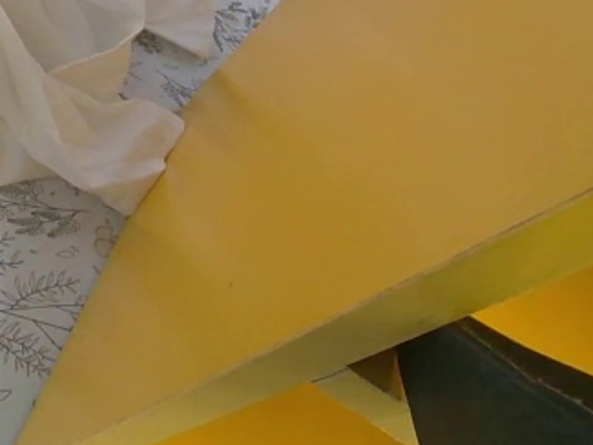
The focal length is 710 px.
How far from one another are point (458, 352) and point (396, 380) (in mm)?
32

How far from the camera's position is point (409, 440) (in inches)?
6.32

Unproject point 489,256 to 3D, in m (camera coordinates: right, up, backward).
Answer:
(0.028, -0.005, -0.111)

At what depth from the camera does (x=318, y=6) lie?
285 millimetres

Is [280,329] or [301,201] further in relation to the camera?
[301,201]

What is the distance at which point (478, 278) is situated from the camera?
11.5 centimetres

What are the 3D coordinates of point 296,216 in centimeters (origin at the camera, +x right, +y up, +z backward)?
(0.0, 0.2, -17.5)

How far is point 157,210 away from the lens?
1.019ft

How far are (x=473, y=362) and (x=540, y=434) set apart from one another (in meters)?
0.022

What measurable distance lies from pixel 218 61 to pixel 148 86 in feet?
0.216

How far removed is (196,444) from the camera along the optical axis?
1.037 ft

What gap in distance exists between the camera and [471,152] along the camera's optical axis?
0.128 meters

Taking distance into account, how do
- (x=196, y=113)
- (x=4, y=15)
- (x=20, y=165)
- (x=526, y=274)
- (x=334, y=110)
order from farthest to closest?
(x=196, y=113) → (x=20, y=165) → (x=4, y=15) → (x=334, y=110) → (x=526, y=274)

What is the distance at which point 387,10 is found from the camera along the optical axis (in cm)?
21.0

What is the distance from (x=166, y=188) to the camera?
12.67 inches

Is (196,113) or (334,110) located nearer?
(334,110)

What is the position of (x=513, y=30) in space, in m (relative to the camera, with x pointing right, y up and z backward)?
(0.041, 0.037, -0.142)

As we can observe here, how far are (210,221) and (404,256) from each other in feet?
0.392

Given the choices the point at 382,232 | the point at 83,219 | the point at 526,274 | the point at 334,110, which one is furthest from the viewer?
the point at 83,219

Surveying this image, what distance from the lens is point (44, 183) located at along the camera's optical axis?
13.23 inches

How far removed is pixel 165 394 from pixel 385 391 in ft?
0.194

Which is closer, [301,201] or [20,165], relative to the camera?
[301,201]

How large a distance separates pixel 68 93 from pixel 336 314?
236mm
